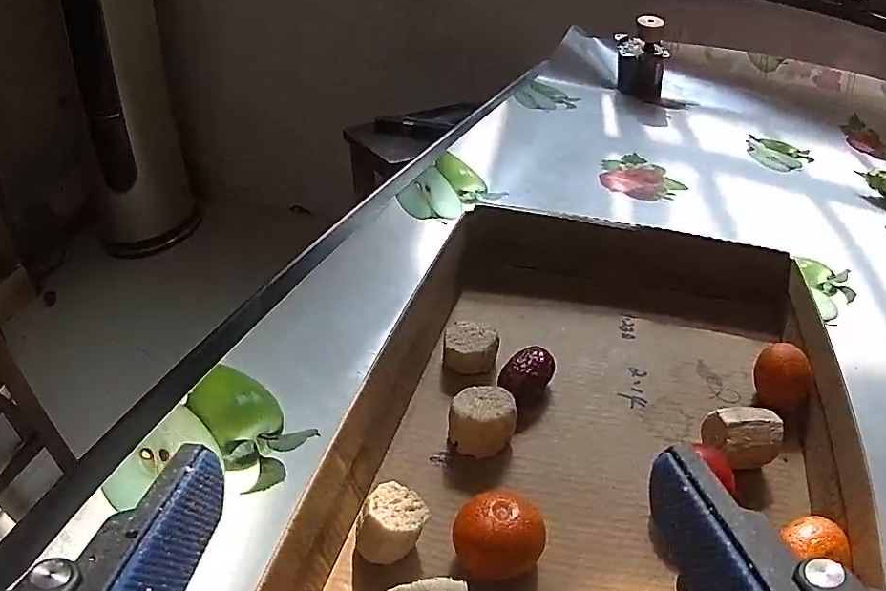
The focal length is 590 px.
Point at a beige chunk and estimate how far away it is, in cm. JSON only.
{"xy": [485, 411], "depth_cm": 23.8}
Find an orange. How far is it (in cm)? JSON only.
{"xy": [495, 533], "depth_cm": 18.7}
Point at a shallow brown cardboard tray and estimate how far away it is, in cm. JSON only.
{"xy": [655, 326], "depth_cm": 30.9}
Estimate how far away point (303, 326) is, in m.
0.29
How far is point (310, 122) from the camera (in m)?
1.72
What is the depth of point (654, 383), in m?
0.27
